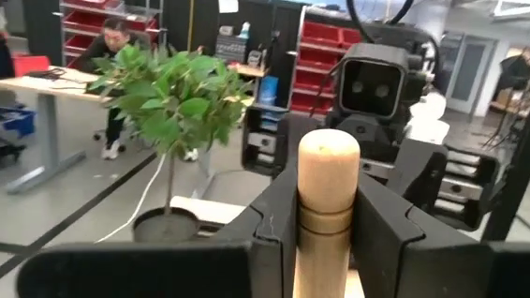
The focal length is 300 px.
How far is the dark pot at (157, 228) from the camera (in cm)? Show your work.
Actual size ≈ 12.2 cm
Opposite edges: (133, 224), (199, 224)
Apparent size = 199 - 133 = 66 px
Distance = focal length · actual size / apparent size = 300 · 12.2 / 66 = 55.5 cm
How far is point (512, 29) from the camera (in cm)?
502.1
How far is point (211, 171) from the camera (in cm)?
282.9
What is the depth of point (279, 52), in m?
4.65
